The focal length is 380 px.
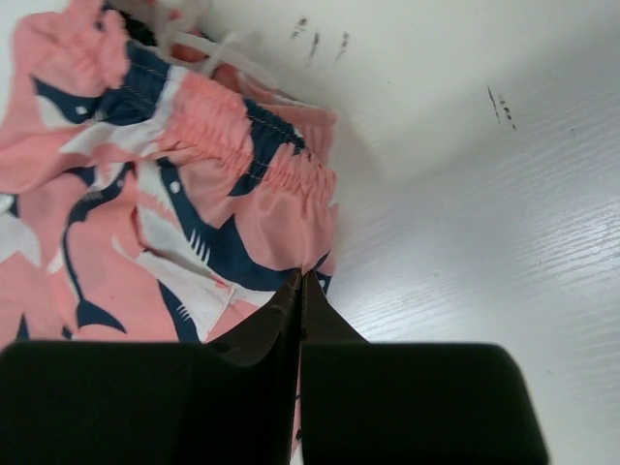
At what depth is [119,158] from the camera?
0.634 feet

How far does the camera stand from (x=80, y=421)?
3.0 centimetres

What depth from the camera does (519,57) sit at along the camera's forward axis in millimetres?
161

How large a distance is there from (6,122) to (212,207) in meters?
0.125

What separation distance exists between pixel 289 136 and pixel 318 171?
2.0 centimetres

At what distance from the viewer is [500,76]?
0.542 feet

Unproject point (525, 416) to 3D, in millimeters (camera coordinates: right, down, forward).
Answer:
(17, 15, 31)

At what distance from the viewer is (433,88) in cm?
17.3

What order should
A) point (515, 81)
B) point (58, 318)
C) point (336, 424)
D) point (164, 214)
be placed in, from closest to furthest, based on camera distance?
point (336, 424) → point (515, 81) → point (164, 214) → point (58, 318)

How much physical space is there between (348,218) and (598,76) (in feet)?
0.409

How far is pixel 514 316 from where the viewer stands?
0.637 ft

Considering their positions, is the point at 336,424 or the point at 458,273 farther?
the point at 458,273

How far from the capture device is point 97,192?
208 millimetres

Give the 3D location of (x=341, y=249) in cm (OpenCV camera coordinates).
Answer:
(1.2, 1.1, 20.8)

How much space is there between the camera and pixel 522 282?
188 millimetres

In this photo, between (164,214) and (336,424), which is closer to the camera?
(336,424)

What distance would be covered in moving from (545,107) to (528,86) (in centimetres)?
1.2

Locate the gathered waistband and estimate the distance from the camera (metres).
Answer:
(241, 145), 0.169 metres
